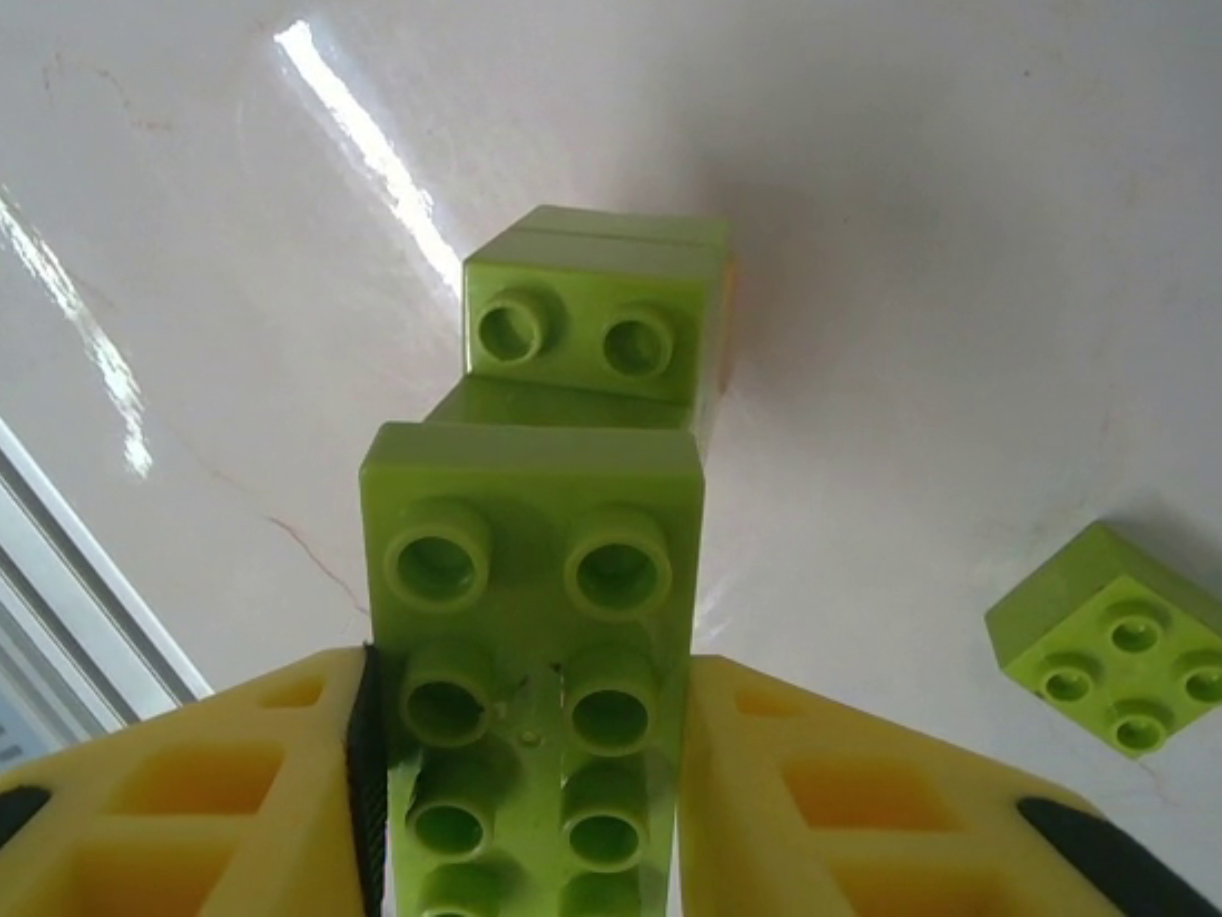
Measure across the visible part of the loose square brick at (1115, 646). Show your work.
Physical size ≈ 3.4 cm
Opposite edges: (1069, 714), (1169, 570)
Size in pixels = √((1169 − 1069)² + (714 − 570)²) = 175 px
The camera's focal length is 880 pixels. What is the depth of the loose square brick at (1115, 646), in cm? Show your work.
Depth = focal length × physical size / size in pixels = 880 × 3.4 / 175 = 17.1 cm
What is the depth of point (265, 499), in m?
0.241
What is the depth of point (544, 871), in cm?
9.3
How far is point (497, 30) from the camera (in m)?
0.175
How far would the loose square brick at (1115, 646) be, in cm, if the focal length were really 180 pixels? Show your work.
Depth = focal length × physical size / size in pixels = 180 × 3.4 / 175 = 3.5 cm
